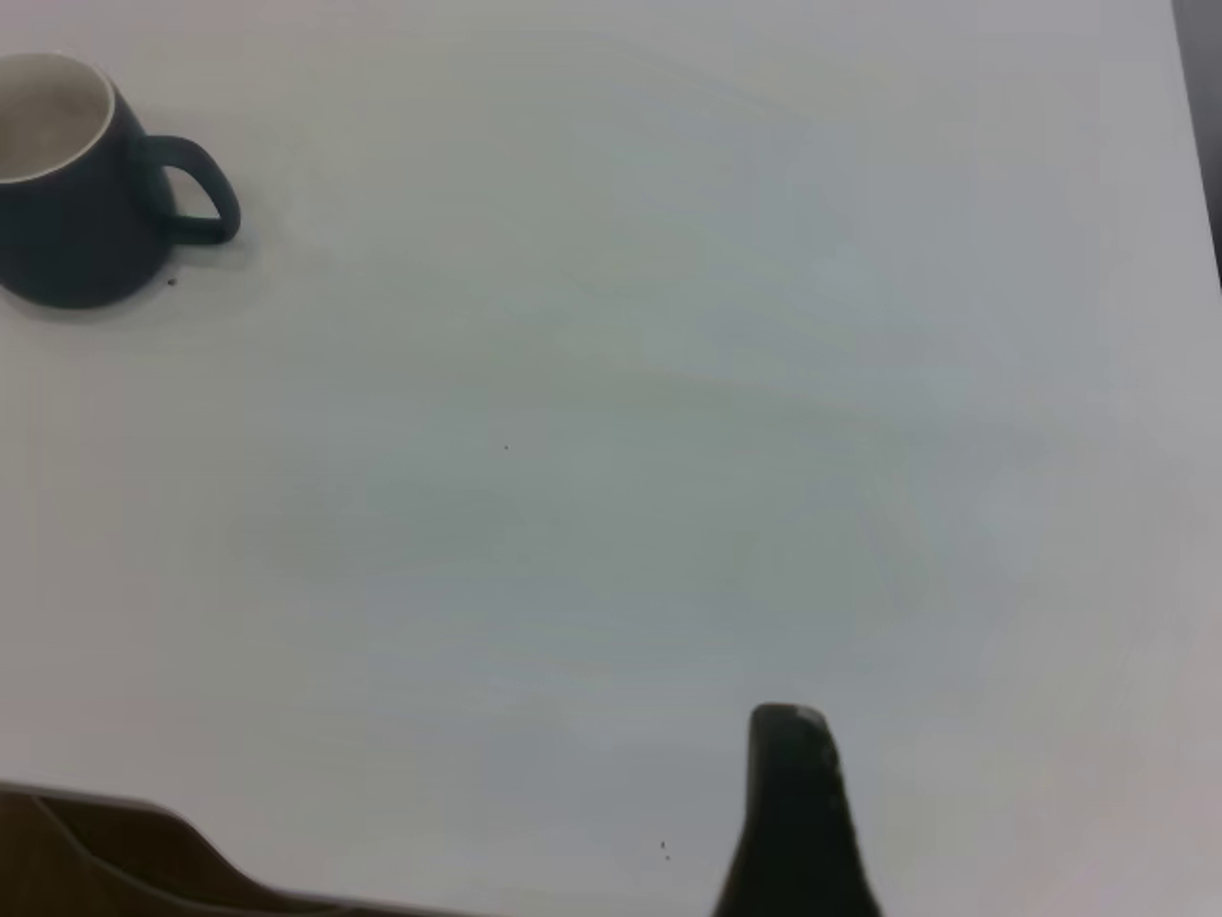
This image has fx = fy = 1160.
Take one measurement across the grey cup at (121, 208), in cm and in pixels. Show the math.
Physical span ≈ 9.9 cm
Edges: (121, 94), (121, 300)
Span in pixels = 300 - 94 = 206 px
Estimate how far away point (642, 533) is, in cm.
51.1
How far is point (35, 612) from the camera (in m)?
0.489
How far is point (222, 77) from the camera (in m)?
0.642
